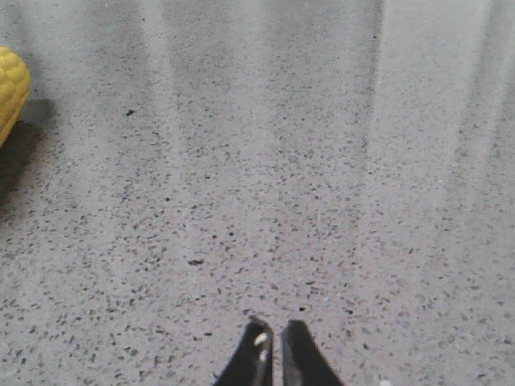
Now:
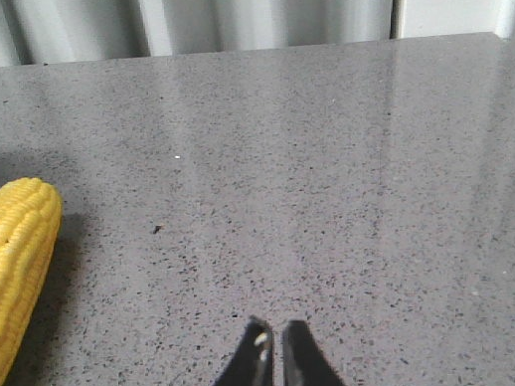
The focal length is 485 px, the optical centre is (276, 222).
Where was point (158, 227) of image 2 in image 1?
[132, 111]
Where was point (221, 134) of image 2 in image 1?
[202, 47]
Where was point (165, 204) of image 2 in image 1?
[141, 95]
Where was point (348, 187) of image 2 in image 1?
[331, 87]
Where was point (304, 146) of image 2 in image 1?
[288, 58]
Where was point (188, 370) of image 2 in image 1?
[155, 215]
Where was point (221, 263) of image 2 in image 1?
[196, 139]
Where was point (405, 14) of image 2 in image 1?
out of view
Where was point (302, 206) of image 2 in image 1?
[283, 100]
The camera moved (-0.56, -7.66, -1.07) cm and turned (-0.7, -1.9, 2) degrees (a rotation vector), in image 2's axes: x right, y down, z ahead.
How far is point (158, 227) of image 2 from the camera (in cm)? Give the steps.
In image 1: (132, 111)
Lens distortion: small
Corrected for the turn = (132, 111) rotated by (0.7, 1.9, -2) degrees = (145, 111)
Disparity in y = 111 - 227 = -116 px
Pixels from centre = 111 - 222 = -111 px
Depth = (focal length * move down - pixels from centre * move ahead) / disparity = (485 * (-7.66) - (-111) * (-1.07)) / (-116) = (-3715.1 - 118.77) / (-116) = -3833.87 / (-116) = 33.1 cm
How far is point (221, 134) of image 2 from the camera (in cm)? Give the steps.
In image 1: (202, 47)
Lens distortion: small
Corrected for the turn = (202, 47) rotated by (0.7, 1.9, -2) degrees = (212, 44)
Disparity in y = 44 - 134 = -90 px
Pixels from centre = 44 - 222 = -178 px
Depth = (focal length * move down - pixels from centre * move ahead) / disparity = (485 * (-7.66) - (-178) * (-1.07)) / (-90) = (-3715.1 - 190.46) / (-90) = -3905.56 / (-90) = 43.4 cm
